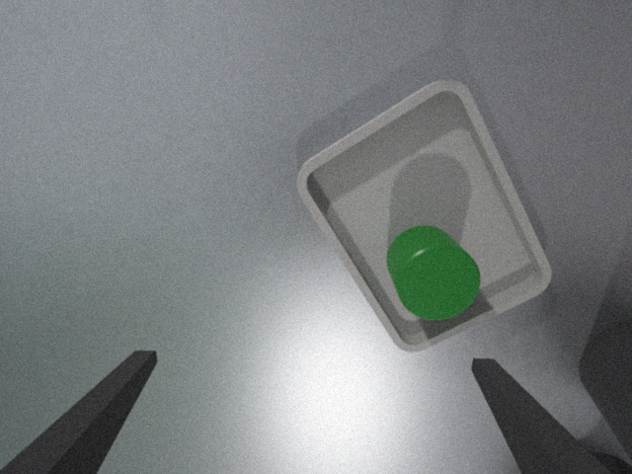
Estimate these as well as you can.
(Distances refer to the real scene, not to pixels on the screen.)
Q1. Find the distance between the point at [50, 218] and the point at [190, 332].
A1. 10.0 cm

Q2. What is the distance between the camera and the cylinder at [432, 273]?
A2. 16.8 cm

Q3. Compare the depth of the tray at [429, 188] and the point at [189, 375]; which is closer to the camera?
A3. the tray at [429, 188]

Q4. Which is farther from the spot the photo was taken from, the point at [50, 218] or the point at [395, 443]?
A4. the point at [395, 443]

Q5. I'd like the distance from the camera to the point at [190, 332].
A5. 22.3 cm

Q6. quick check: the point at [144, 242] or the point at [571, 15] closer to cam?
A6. the point at [571, 15]

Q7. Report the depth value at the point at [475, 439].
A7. 24.3 cm

